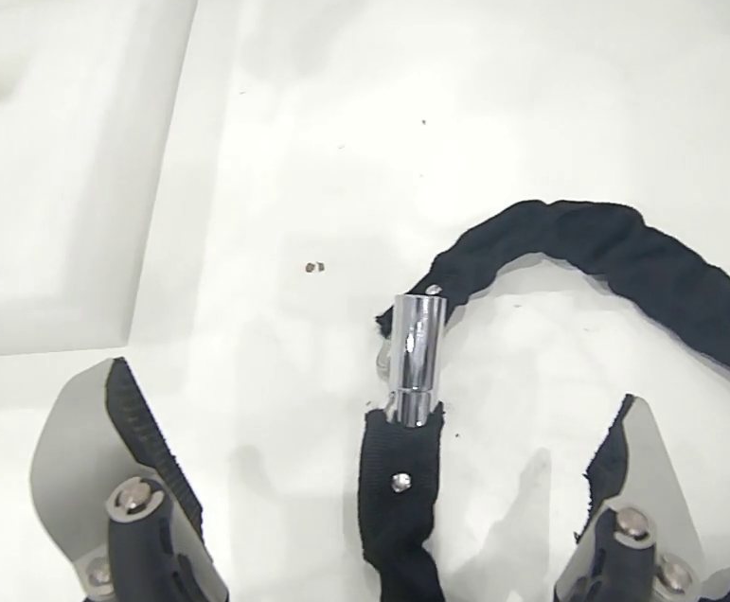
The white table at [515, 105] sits 26.3 cm from the camera.
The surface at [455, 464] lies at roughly 17.3 cm from the camera.
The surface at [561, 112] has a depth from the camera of 25.7 cm.
